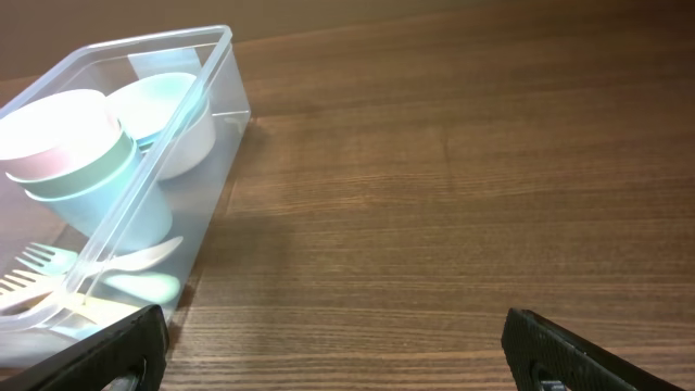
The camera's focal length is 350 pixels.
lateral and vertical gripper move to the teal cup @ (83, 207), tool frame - 177 mm left / 35 mm down.
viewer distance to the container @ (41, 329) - 169 mm.
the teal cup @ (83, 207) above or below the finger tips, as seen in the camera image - Above.
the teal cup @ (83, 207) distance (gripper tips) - 226 mm.
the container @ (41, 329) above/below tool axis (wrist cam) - 59 mm down.
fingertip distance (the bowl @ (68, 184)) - 219 mm.
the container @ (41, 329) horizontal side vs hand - Left.
